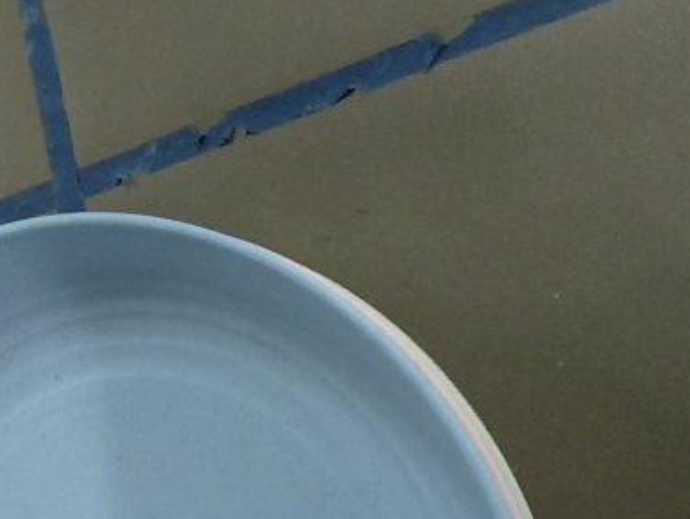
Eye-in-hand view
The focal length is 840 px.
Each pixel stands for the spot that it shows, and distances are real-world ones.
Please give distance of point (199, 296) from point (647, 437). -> 118 mm
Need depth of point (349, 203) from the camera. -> 247 mm
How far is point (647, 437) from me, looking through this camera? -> 208 mm
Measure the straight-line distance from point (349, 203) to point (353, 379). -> 67 mm
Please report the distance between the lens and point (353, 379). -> 196 mm
